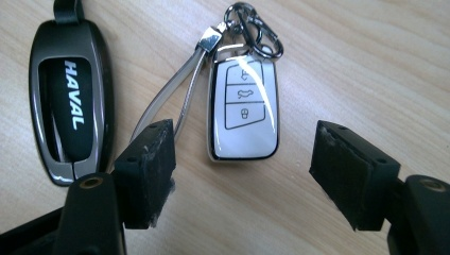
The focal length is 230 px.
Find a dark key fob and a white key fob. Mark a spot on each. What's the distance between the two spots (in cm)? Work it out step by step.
Dark key fob: pixel (70, 82), depth ≈ 11.8 cm
White key fob: pixel (242, 107), depth ≈ 12.6 cm
Difference across the image ≈ 9.0 cm
Depth difference = 12.6 - 11.8 = 0.8 cm
Straight-line distance = sqrt(difference across the image^2 + depth difference^2) = sqrt(9.0^2 + 0.8^2) = 9.0 cm
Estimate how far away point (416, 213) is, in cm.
5.5
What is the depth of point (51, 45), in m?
0.116
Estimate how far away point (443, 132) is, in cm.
16.0
